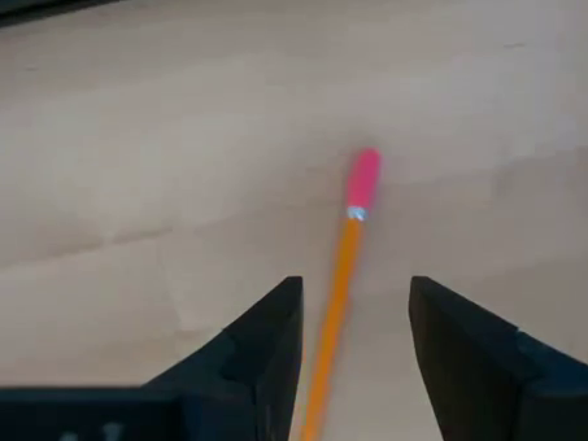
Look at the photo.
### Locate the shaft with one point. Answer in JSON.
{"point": [334, 301]}

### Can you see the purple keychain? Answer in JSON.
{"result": false}

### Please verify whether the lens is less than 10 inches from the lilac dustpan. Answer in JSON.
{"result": null}

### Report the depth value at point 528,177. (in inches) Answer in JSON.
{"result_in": 7}

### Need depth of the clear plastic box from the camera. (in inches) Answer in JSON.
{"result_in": null}

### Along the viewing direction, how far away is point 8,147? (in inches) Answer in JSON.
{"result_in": 8}

